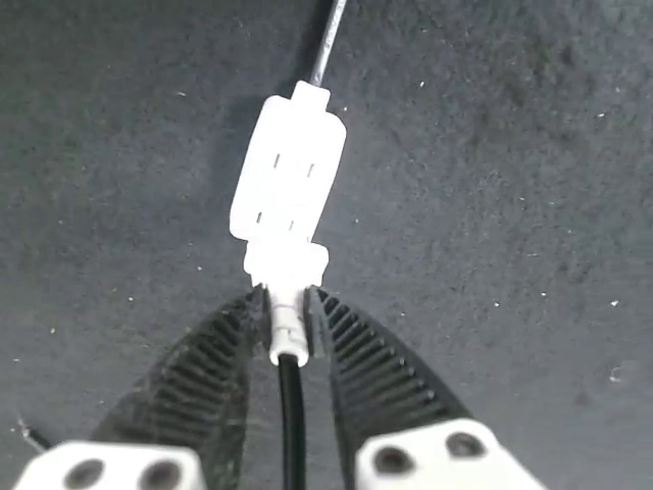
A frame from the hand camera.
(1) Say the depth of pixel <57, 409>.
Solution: around 21.5 centimetres
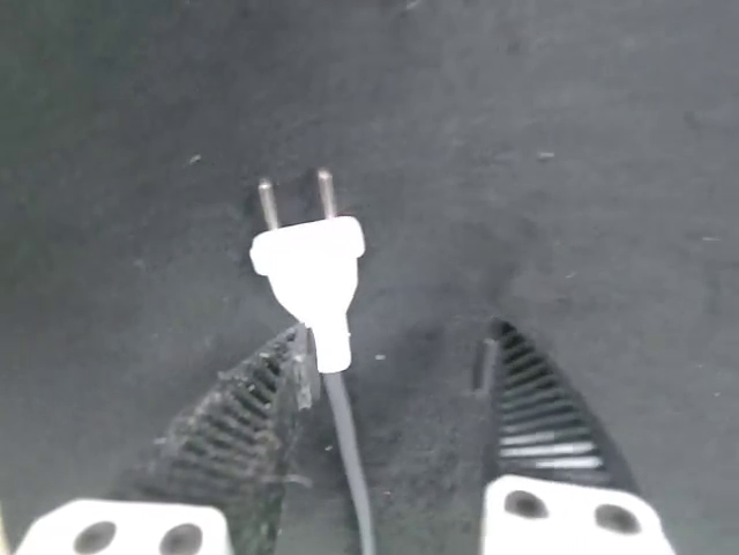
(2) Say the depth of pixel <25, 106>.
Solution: around 10.9 centimetres
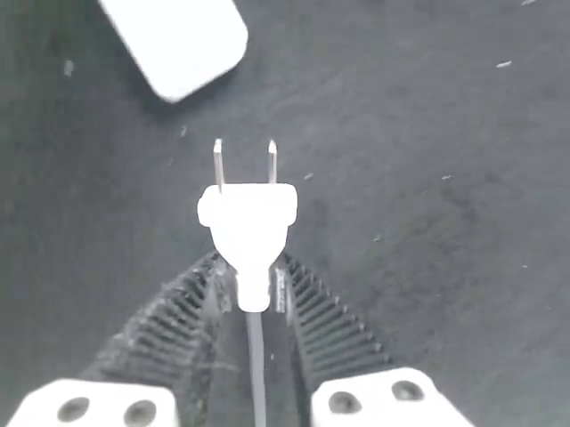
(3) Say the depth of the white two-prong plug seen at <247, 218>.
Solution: around 10.9 centimetres
